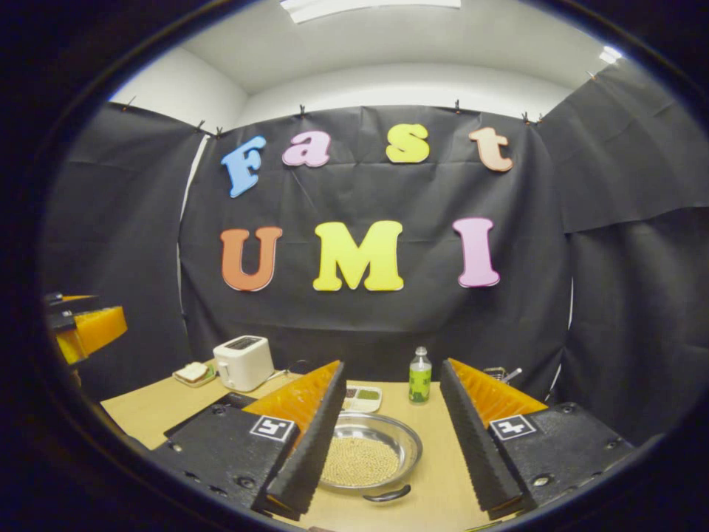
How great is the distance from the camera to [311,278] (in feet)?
3.17

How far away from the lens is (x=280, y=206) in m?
1.01

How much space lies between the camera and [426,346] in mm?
842

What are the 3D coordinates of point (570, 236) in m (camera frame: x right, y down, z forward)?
(0.874, -0.153, 0.663)

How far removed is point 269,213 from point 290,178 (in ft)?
0.68

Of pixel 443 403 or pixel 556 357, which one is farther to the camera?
pixel 556 357

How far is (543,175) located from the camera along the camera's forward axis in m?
0.75

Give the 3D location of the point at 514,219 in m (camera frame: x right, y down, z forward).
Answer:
(0.642, -0.223, 0.789)

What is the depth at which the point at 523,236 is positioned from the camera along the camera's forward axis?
778 millimetres

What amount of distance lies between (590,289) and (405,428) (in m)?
0.82

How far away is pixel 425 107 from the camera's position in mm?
943

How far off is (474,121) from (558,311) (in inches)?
44.00

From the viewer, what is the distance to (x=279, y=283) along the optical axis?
3.184 feet

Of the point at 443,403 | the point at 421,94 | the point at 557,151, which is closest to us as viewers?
the point at 443,403

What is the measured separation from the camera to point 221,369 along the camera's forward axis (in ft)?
1.97

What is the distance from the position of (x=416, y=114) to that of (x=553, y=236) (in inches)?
36.93

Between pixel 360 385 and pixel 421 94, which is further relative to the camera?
pixel 421 94

